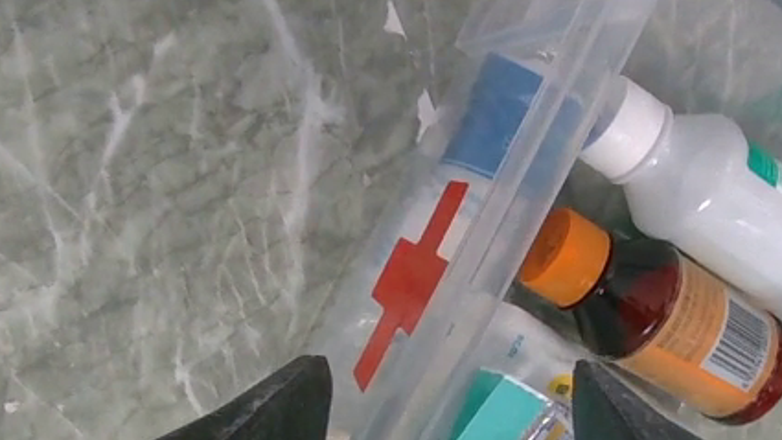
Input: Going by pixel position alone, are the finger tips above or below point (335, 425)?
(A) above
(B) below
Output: A
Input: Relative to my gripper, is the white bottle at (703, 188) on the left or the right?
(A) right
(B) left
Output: A
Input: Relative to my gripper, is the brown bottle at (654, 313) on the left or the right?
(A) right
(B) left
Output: A
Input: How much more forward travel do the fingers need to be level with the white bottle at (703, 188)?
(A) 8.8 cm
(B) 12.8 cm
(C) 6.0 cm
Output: A
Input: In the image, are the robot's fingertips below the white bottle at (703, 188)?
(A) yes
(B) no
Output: A
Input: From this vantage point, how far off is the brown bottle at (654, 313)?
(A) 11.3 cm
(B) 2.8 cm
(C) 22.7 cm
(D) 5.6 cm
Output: C
